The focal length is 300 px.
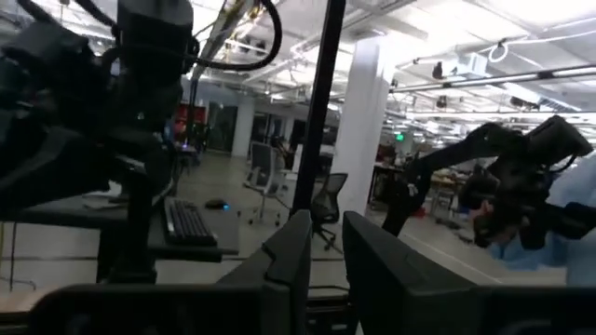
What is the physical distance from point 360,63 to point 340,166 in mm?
1343

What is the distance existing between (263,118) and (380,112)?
170.5cm

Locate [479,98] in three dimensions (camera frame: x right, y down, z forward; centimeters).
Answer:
(271.6, -110.6, 455.2)

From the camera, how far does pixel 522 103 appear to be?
4.35 m

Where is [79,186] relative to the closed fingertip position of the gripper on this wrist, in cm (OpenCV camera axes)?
(-19.7, -0.6, 14.2)

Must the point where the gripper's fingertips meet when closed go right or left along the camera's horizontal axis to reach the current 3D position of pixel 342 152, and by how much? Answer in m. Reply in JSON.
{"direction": "right", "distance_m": 0.542}

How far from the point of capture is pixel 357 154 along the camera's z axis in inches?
152.66

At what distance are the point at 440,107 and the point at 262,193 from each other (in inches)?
120.95

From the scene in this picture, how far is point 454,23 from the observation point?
10.975 feet

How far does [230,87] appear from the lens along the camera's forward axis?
14.453 ft

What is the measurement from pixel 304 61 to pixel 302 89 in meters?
0.40

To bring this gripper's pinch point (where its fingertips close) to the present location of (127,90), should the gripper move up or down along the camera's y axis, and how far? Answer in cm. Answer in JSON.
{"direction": "up", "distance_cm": 9.6}

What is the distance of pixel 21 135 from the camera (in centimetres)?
24.1

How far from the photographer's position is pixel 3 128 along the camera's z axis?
23.5 cm

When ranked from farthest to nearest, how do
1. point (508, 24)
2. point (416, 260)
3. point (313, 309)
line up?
point (508, 24) > point (313, 309) > point (416, 260)

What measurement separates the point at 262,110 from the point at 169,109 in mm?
4256

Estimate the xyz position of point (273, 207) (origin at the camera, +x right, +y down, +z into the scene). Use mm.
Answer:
(-386, 512, 4266)

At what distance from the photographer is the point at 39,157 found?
0.23 meters

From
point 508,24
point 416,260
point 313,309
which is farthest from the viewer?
point 508,24

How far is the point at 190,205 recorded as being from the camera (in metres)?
1.25

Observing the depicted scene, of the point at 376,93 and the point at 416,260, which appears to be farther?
the point at 376,93

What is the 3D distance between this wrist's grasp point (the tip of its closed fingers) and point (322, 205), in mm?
3388

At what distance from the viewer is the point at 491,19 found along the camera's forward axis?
10.285 feet

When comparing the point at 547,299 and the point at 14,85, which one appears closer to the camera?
the point at 547,299

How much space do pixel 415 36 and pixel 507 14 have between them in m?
0.94

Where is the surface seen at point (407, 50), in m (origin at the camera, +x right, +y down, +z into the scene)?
(1.386, -1.560, 3.894)

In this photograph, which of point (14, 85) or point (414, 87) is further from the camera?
point (414, 87)
